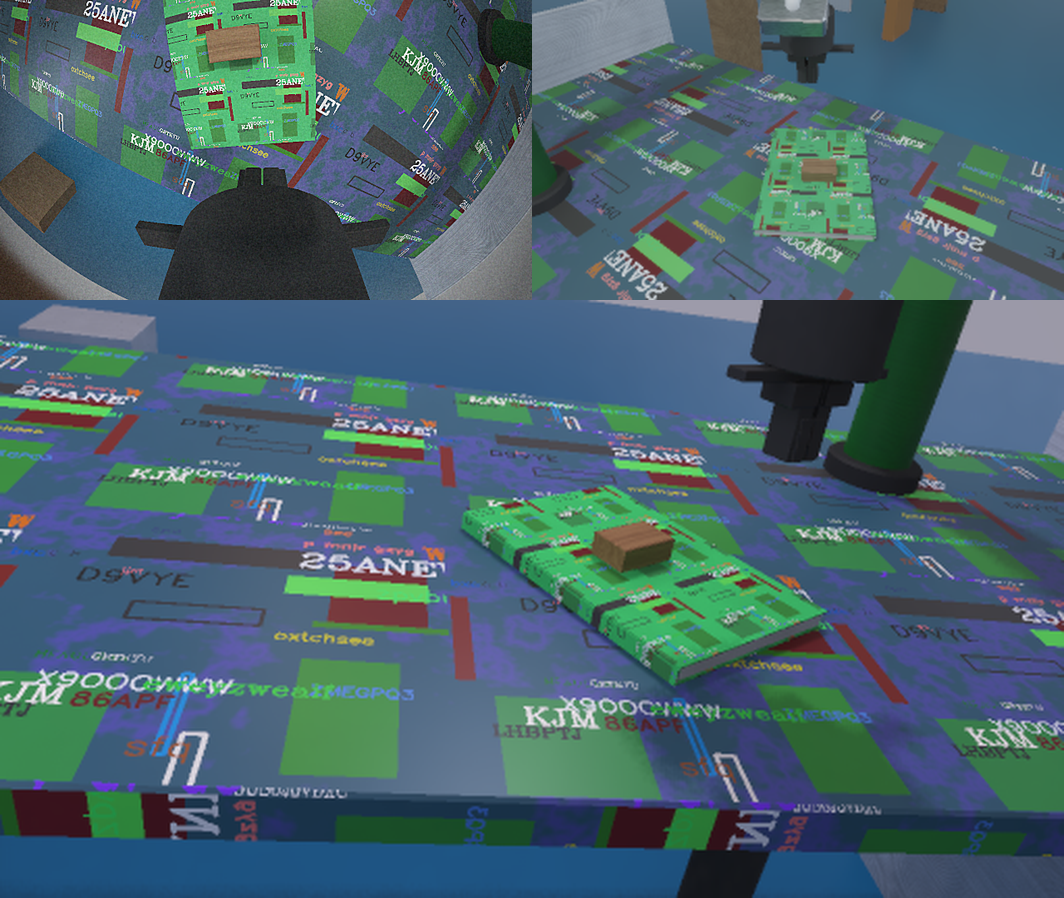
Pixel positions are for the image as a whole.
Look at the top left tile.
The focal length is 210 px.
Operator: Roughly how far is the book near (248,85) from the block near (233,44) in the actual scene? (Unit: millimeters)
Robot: approx 46mm
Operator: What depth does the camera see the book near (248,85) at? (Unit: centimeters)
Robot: About 19.8cm.
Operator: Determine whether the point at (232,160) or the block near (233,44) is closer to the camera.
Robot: The block near (233,44) is closest.
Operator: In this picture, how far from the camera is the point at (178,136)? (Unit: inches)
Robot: About 9.4in from the camera.
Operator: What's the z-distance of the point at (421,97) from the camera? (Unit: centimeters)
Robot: Approximately 21.0cm.
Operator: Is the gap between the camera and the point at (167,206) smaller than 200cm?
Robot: Yes.
